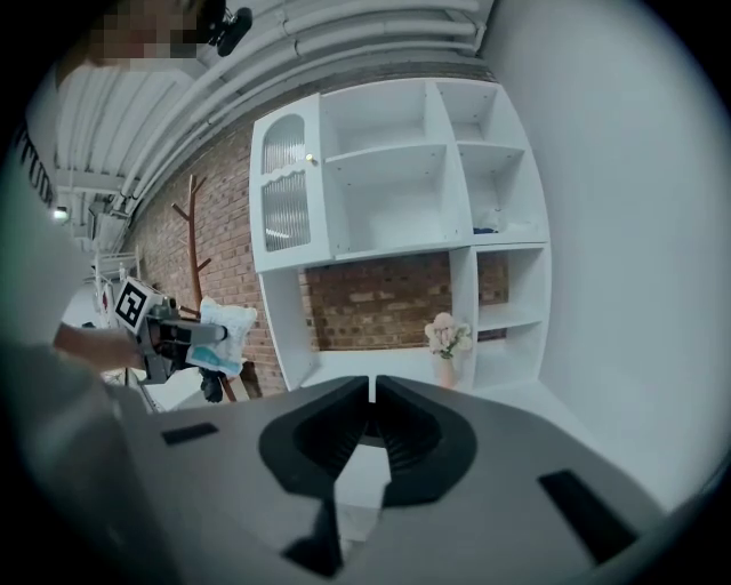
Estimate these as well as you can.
Camera distance of the spot at 211,278?
Answer:
roughly 0.992 m
Give the 3D distance separating the spot at 276,224 and the spot at 211,278.
Answer:
roughly 0.981 m
i need the depth for the spot at 276,224
Answer:
roughly 0.512 m
Based on this photo, what's the distance between the spot at 383,367 and the spot at 216,346?
Answer:
roughly 0.658 m
Estimate depth: the spot at 276,335.
Answer:
roughly 0.607 m
Is the spot at 383,367 farther from the camera than the spot at 334,247, or is it the other way around?
Answer:
the spot at 383,367
What distance separates the spot at 216,346 from the camera?
Answer:
roughly 0.214 m
From this vantage point, how far off is the spot at 315,213?
Answer:
roughly 0.477 m
